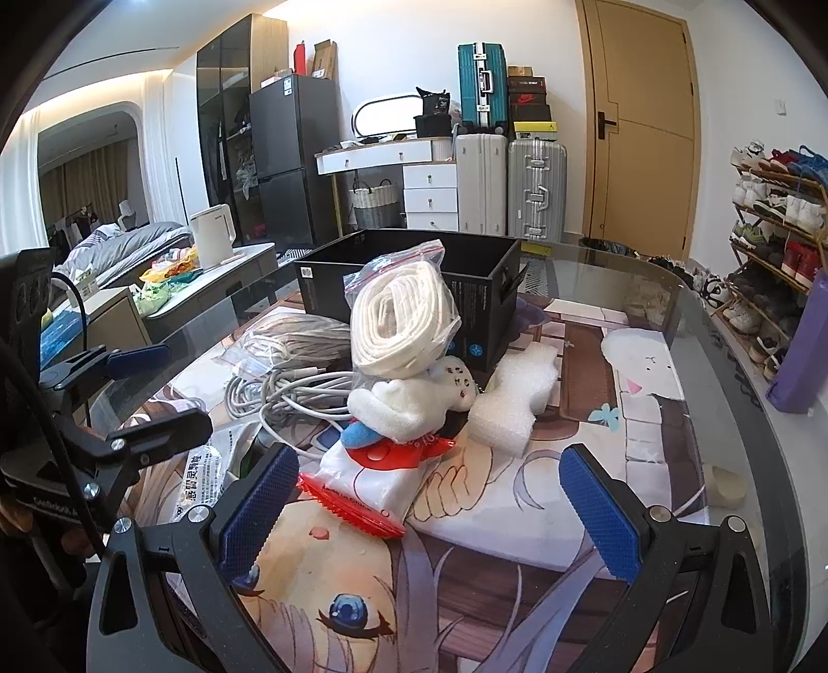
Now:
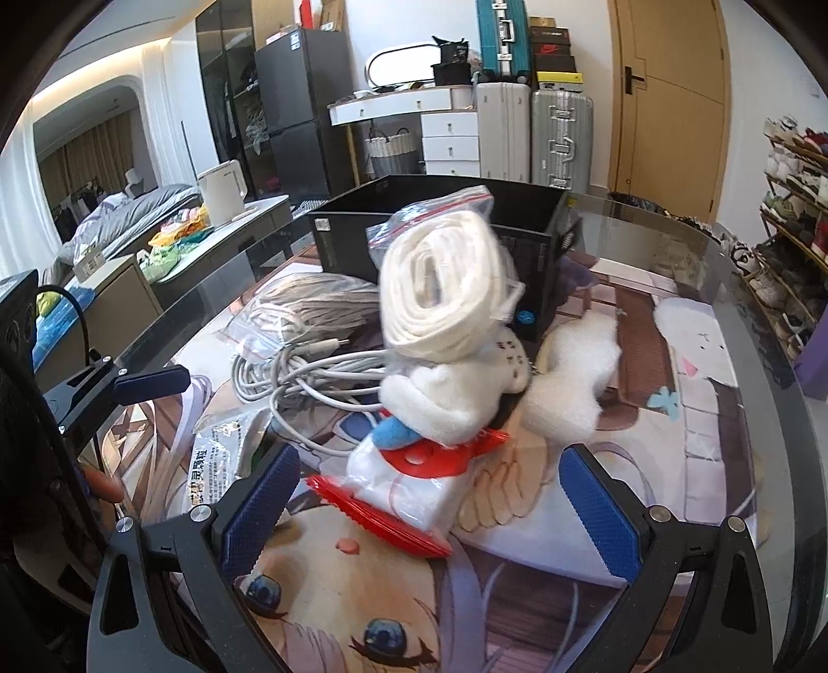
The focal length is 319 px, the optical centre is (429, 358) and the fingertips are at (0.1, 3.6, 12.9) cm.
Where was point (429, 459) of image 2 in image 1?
[387, 456]
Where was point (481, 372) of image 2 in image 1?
[429, 388]
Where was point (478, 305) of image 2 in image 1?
[423, 333]
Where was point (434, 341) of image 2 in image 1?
[389, 361]
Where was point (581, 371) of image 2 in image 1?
[519, 389]
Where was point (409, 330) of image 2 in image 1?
[371, 353]
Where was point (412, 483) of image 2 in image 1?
[372, 475]
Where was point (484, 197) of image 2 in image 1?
[437, 249]
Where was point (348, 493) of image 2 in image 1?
[320, 484]
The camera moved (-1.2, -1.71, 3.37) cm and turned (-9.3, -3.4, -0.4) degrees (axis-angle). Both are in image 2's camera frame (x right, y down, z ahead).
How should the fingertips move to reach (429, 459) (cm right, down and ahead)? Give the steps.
Same point in image 1: (387, 456)
Lens distortion: small
Without the rotation = (387, 456) rotated by (9.3, 3.4, 0.4) degrees = (407, 401)
Shift in y = 401 - 459 = -58 px
Pixels from centre = 401 - 358 = 43 px
Depth = (focal length · move down - pixels from centre · move ahead) / shift = (319 · (-1.71) - 43 · 3.37) / (-58) = (-545.49 - 144.91) / (-58) = -690.4 / (-58) = 11.9 cm
Right of the camera = (x - centre x) · depth / focal length = (429 - 429) · 11.9 / 319 = 0.0 cm
Down from the camera = (y - centre y) · depth / focal length = (459 - 358) · 11.9 / 319 = 3.8 cm
From the fingertips = (right, down, depth) - fingertips = (0.0, 3.8, 11.9) - (0.1, 3.6, 12.9) = (-0.1, 0.2, -1.0) cm
Is that point where the fingertips would close? yes
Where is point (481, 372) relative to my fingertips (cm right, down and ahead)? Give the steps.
Same point in image 1: (429, 388)
Lens distortion: small
Without the rotation = (429, 388) rotated by (9.3, 3.4, 0.4) degrees = (448, 336)
Shift in y = 336 - 372 = -36 px
Pixels from centre = 336 - 358 = -22 px
Depth = (focal length · move down - pixels from centre · move ahead) / shift = (319 · (-1.71) - (-22) · 3.37) / (-36) = (-545.49 - (-74.14)) / (-36) = -471.35 / (-36) = 13.1 cm
Right of the camera = (x - centre x) · depth / focal length = (481 - 429) · 13.1 / 319 = 2.1 cm
Down from the camera = (y - centre y) · depth / focal length = (372 - 358) · 13.1 / 319 = 0.6 cm
From the fingertips = (right, down, depth) - fingertips = (2.1, 0.6, 13.1) - (0.1, 3.6, 12.9) = (2.0, -3.0, 0.2) cm
Is that point where the fingertips would close? no
